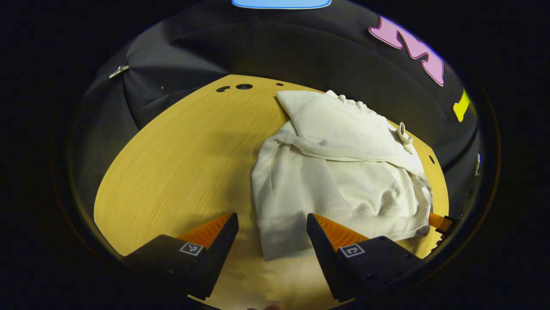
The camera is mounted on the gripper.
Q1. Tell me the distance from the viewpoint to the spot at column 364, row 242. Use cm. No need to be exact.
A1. roughly 6 centimetres

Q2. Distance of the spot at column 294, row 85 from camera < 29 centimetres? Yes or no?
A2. no

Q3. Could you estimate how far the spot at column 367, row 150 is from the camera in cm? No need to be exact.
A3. roughly 23 centimetres

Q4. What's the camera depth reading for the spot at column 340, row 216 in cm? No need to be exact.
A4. roughly 15 centimetres

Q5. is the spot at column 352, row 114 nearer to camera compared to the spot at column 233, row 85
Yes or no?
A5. yes

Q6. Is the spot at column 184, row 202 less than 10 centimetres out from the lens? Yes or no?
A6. no

